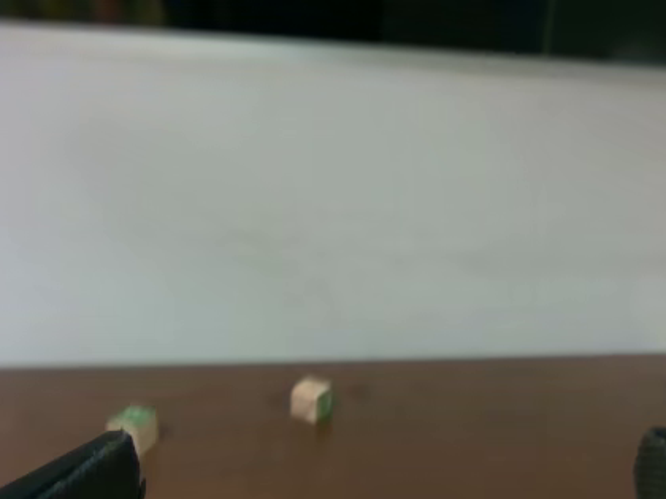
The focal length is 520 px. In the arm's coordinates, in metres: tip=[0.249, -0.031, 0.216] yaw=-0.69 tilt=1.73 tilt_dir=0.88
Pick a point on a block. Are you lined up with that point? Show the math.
Block: pixel (311, 406)
Going straight down, the gripper lands: below the picture
Gap right in the picture ~ -0.064 m
Gap up in the picture ~ 0.383 m
Picture right, in the arm's axes = (cos(yaw), sin(yaw)) = (cos(-0.69), sin(-0.69)) = (0.771, -0.637)
Picture up, in the arm's axes = (-sin(yaw), cos(yaw)) = (0.637, 0.771)
Move = gap right * picture right + gap up * picture up = -0.064 * (0.771, -0.637) + 0.383 * (0.637, 0.771) = (0.195, 0.336) m
Target = tip + move = (0.249, -0.031) + (0.195, 0.336) = (0.444, 0.305) m
Length of the move = sqrt(0.195**2 + 0.336**2) = 0.388 m
Lined up (within 0.02 m)? 0.388 >= 0.02, so no
